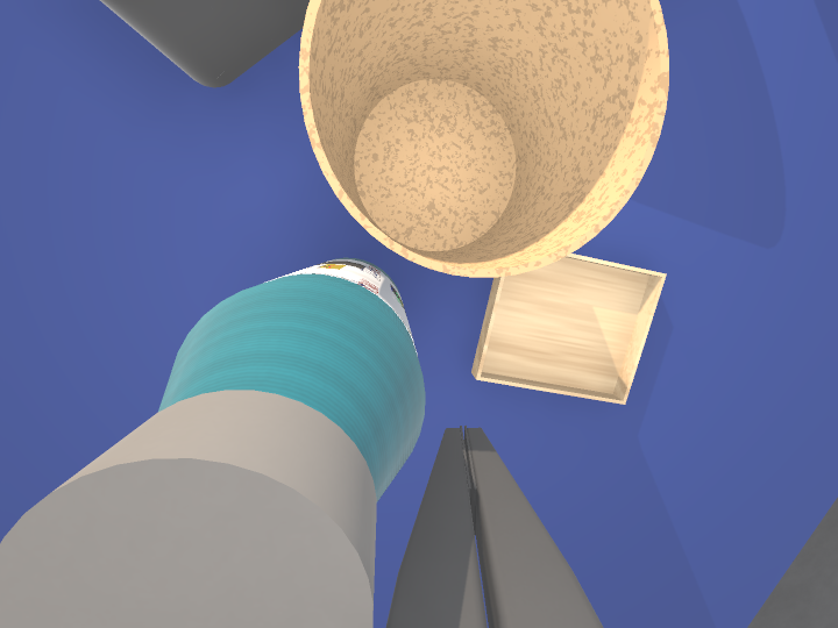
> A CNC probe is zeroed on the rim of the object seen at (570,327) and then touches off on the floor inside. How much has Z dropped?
Approximately 0.8 cm
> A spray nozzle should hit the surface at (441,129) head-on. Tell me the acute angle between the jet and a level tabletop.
Approximately 90°
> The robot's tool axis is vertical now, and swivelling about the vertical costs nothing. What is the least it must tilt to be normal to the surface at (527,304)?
Approximately 0°
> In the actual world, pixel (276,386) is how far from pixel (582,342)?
Approximately 16.2 cm
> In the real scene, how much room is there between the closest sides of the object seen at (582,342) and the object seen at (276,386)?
Approximately 3.7 cm
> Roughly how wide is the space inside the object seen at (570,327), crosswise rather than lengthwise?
Approximately 5.9 cm
